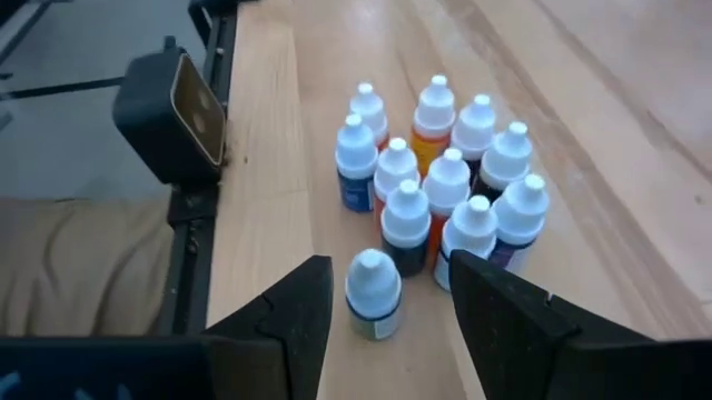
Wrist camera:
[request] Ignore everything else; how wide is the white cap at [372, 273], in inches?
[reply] 0.7 inches.
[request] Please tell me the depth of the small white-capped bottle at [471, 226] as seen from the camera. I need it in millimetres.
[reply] 113 millimetres.
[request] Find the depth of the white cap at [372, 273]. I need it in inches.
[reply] 4.1 inches.
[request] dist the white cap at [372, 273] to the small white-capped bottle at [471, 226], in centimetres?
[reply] 3.5 centimetres.
